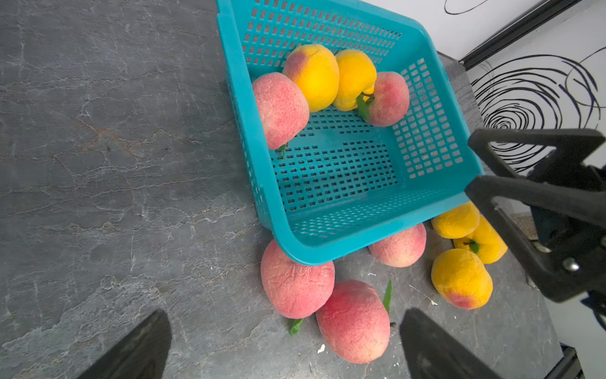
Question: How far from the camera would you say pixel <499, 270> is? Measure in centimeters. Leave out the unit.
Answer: 54.7

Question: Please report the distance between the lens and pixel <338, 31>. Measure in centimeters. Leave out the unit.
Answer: 32.7

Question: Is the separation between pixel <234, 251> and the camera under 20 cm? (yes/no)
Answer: no

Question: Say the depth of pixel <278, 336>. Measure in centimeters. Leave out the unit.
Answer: 26.3

